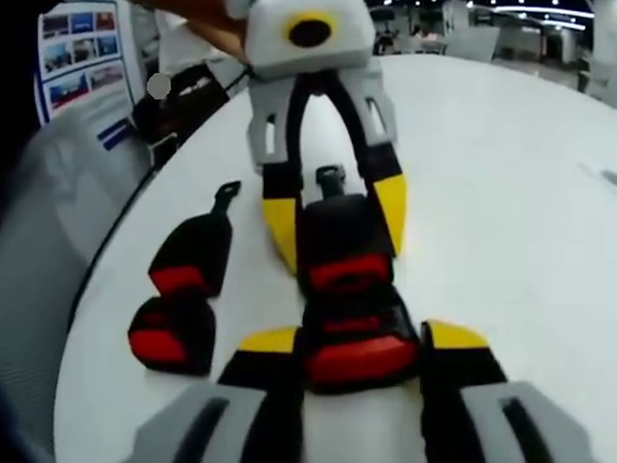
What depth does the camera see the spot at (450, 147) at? about 0.258 meters
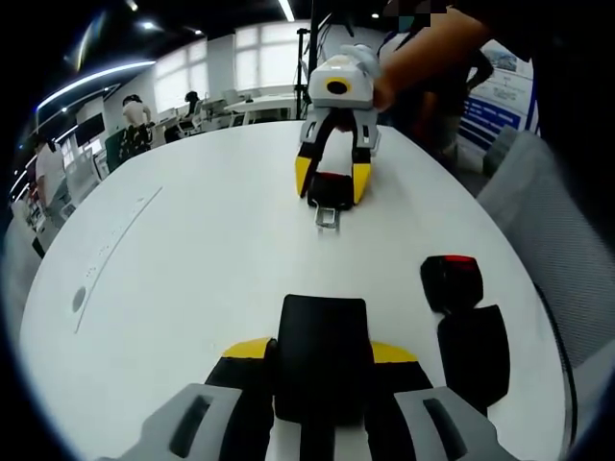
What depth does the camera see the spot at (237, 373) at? about 0.070 meters
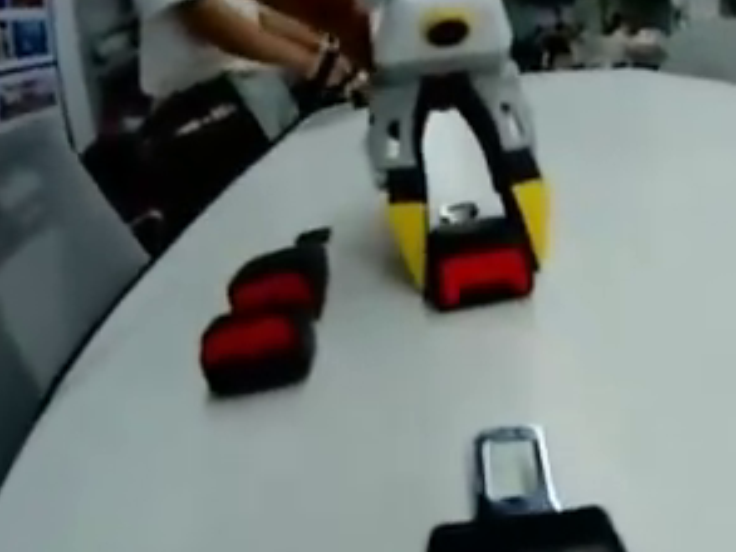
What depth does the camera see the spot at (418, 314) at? about 0.266 meters
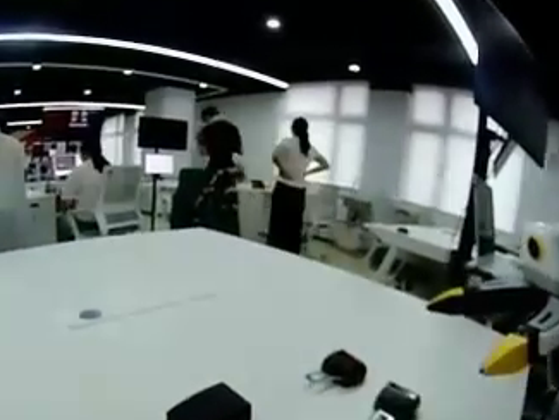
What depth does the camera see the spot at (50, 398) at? about 0.295 meters
